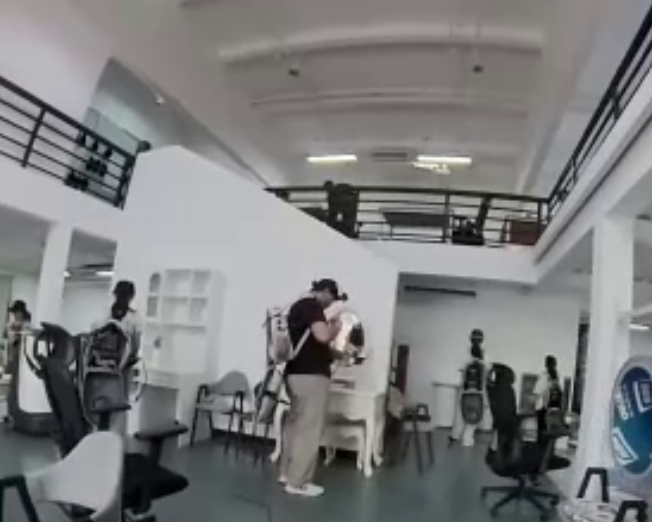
Query: Estimate the camera's range to the spot at (465, 496).
Result: Approximately 2.43 metres
Query: What's the depth of the spot at (384, 465) in this frame?
Result: Approximately 3.30 metres
Query: Tell me which of the spot at (465, 144) and the spot at (412, 494) is more distant from the lens.
Result: The spot at (465, 144)
Query: Depth reading at the spot at (336, 513)?
Result: Approximately 2.21 metres
Query: Depth check: which is nearer the camera, the spot at (196, 456) or the spot at (607, 163)?
Result: The spot at (607, 163)
Query: Please estimate how far the spot at (196, 456) lies from the spot at (384, 465).
Result: Approximately 1.96 metres
Query: Based on this photo, what's the distance between the spot at (607, 163) and the spot at (412, 494)?
Result: Approximately 3.14 metres
